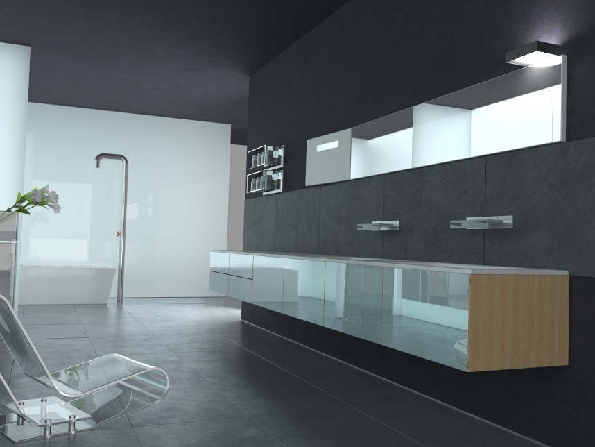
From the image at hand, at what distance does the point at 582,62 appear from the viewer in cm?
360

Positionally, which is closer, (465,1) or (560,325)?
(560,325)

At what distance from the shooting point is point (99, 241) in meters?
12.4

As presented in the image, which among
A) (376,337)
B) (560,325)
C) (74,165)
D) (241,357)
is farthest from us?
(74,165)

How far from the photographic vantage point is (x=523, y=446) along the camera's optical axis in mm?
3723

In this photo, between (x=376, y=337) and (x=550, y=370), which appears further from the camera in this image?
(x=376, y=337)

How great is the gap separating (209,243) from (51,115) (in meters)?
4.02

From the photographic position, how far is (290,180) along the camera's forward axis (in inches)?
310

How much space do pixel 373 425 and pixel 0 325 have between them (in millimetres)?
2501

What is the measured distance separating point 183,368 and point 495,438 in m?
3.02

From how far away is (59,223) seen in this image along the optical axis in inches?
478

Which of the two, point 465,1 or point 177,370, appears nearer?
point 465,1

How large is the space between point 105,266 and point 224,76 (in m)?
4.36

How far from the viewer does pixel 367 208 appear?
5912 millimetres

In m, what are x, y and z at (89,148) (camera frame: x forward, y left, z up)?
(12.39, 4.15, 1.49)

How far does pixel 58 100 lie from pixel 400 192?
28.7 ft

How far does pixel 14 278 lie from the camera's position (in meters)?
7.68

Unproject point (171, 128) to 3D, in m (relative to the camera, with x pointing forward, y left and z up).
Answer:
(13.02, 2.65, 2.01)

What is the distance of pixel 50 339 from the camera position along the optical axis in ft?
23.9

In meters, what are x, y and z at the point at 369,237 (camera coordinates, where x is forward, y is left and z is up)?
(5.86, -0.69, -0.13)

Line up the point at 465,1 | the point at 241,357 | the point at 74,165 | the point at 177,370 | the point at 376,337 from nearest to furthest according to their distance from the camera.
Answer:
the point at 376,337, the point at 465,1, the point at 177,370, the point at 241,357, the point at 74,165

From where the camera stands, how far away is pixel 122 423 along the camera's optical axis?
4.02 metres

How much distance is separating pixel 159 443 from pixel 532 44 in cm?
328
